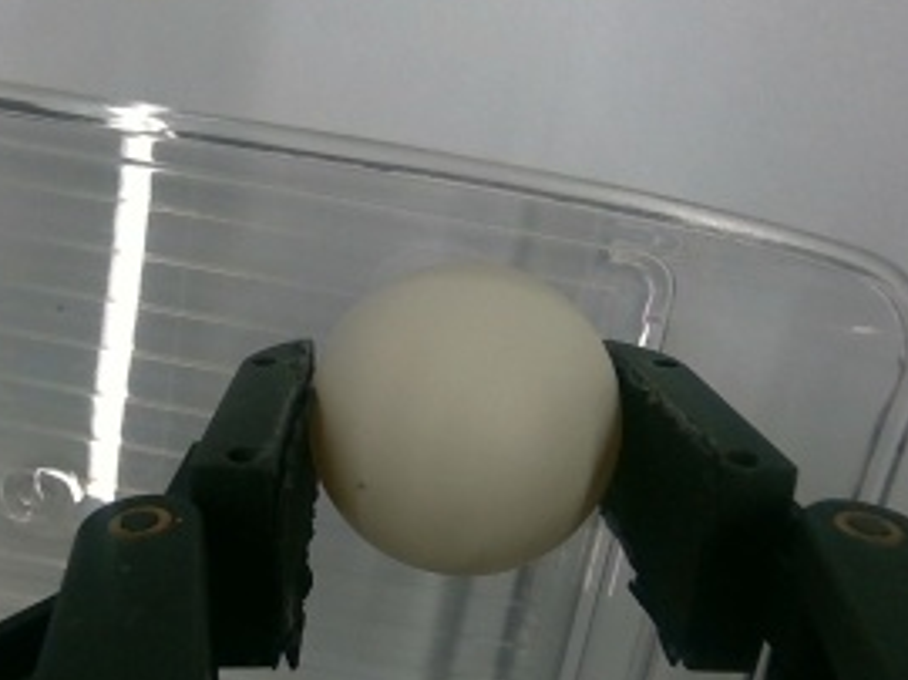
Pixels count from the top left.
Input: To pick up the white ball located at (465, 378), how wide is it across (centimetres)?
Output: 3.4 cm
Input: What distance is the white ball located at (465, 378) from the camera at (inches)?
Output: 3.0 in
